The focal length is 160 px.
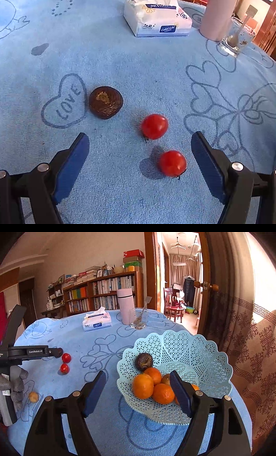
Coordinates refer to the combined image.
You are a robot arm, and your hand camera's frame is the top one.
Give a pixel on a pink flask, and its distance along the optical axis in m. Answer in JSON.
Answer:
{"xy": [221, 7], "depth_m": 0.258}

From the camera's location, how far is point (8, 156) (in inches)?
5.27

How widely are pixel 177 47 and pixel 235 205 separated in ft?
0.924

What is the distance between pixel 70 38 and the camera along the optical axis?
0.245 metres

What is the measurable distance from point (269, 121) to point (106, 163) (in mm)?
275

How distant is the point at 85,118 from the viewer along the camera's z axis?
180mm

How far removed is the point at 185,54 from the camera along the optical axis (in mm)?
270

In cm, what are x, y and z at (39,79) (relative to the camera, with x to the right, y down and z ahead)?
(-13.7, -4.1, 19.2)

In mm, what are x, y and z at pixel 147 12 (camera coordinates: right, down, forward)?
(17, -181, 255)

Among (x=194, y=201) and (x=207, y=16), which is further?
(x=207, y=16)

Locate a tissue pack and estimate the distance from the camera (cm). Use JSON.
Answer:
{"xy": [158, 21], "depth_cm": 26.1}

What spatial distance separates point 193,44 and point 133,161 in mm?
260

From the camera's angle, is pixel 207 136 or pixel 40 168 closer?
pixel 40 168

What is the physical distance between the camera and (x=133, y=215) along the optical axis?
0.433 ft

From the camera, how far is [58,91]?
0.190 metres

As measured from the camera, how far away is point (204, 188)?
154mm

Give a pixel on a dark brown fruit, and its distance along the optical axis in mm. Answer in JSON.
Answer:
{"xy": [105, 102], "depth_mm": 172}

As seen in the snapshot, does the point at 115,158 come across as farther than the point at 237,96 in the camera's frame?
No

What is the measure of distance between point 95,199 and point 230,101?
0.231m

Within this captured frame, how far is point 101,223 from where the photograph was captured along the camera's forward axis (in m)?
0.124

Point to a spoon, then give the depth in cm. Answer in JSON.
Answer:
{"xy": [236, 40], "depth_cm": 29.2}
